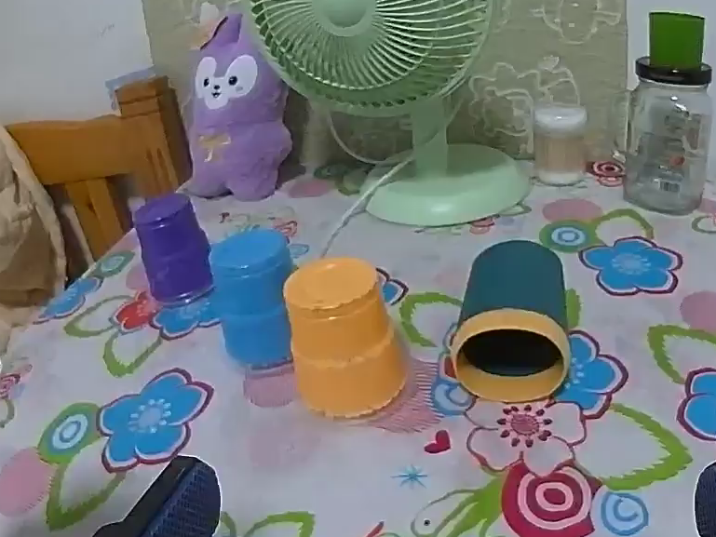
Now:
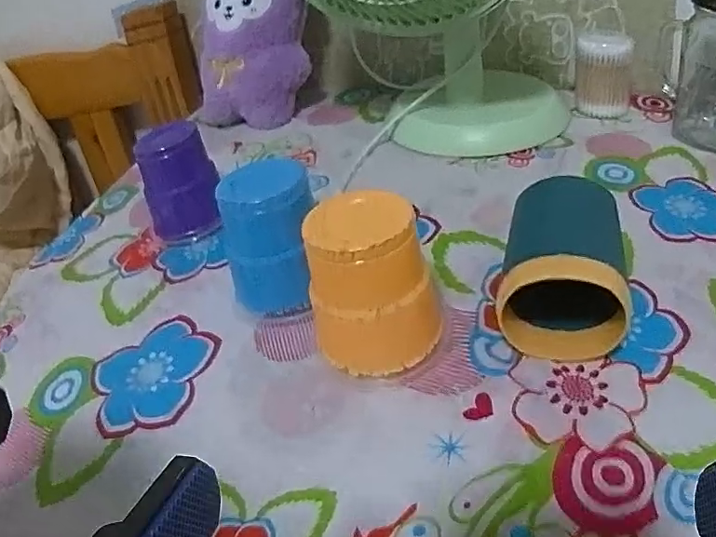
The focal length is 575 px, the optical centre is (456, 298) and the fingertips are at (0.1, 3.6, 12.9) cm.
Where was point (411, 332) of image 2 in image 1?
[379, 380]
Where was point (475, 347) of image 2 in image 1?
[436, 393]
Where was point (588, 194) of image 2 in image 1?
[536, 256]
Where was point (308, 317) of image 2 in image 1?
[290, 369]
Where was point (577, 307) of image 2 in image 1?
[524, 355]
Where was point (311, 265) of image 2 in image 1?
[292, 323]
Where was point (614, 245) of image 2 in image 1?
[558, 300]
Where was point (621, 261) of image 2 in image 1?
[563, 314]
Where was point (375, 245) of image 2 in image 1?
[345, 303]
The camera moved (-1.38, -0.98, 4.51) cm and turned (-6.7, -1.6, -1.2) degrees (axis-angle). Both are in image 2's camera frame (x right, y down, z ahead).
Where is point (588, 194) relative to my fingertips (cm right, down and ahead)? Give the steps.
Match in image 1: (536, 256)
Lens distortion: too large to triangulate
Estimated depth ≈ 31.8 cm
Right of the camera ≈ 7.6 cm
Down from the camera ≈ -6.0 cm
From the fingertips = (right, down, depth) - fingertips = (7.6, -6.0, 31.8) - (0.1, 3.6, 12.9) = (7.5, -9.6, 18.9) cm
Is that point where the fingertips would close? no
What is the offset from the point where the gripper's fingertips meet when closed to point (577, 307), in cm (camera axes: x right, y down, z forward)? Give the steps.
Match in image 1: (524, 355)
Lens distortion: small
With the camera's turn undone = (524, 355) rotated by (6.7, 1.6, 1.2) degrees = (539, 289)
Parallax in x = 539 - 577 = -38 px
Pixels from centre = 539 - 456 = 83 px
Depth = (focal length * move right - pixels from centre * move ahead) / parallax = (575 * (-1.38) - 83 * 4.51) / (-38) = (-793.5 - 374.33) / (-38) = -1167.83 / (-38) = 30.7 cm
Right of the camera = (x - centre x) * depth / focal length = (577 - 456) * 30.7 / 575 = 6.5 cm
Down from the camera = (y - centre y) * depth / focal length = (307 - 298) * 30.7 / 575 = 0.5 cm
From the fingertips = (right, down, depth) - fingertips = (6.5, 0.5, 30.7) - (0.1, 3.6, 12.9) = (6.4, -3.1, 17.8) cm
Is that point where the fingertips would close? no
